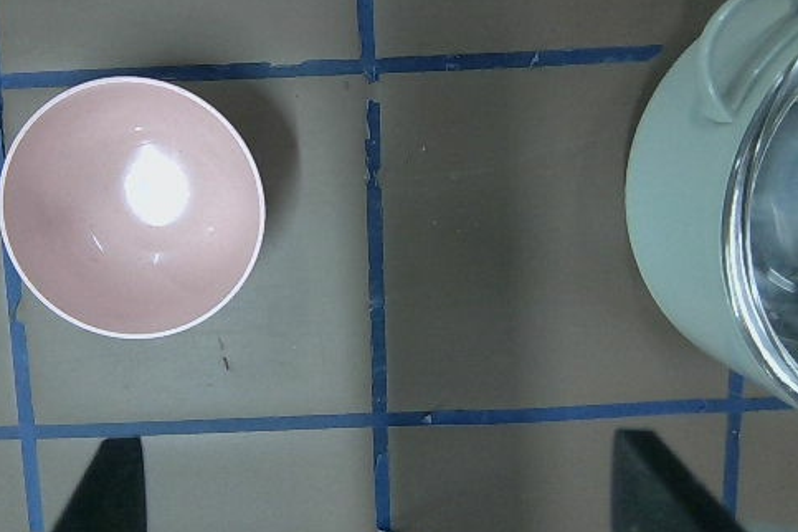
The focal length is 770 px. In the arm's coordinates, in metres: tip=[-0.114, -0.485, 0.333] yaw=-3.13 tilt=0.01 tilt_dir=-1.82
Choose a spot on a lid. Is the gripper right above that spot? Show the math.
Lid: at (780, 213)
Spot straight below the gripper: (335, 215)
Error right in the image ≈ 0.263 m
Error up in the image ≈ 0.001 m
Image right, in the arm's axes = (cos(yaw), sin(yaw)) = (cos(-3.13), sin(-3.13)) = (-1.000, -0.012)
Image up, in the arm's axes = (-sin(yaw), cos(yaw)) = (0.012, -1.000)
Move = error right × image right + error up × image up = 0.263 × (-1.000, -0.012) + 0.001 × (0.012, -1.000) = (-0.263, -0.004) m
New position = tip + move = (-0.114, -0.485) + (-0.263, -0.004) = (-0.377, -0.489) m
Length of the move = √((-0.263)² + (-0.004)²) = 0.263 m
Lined up (within 0.02 m)? 0.263 ≥ 0.02, so no
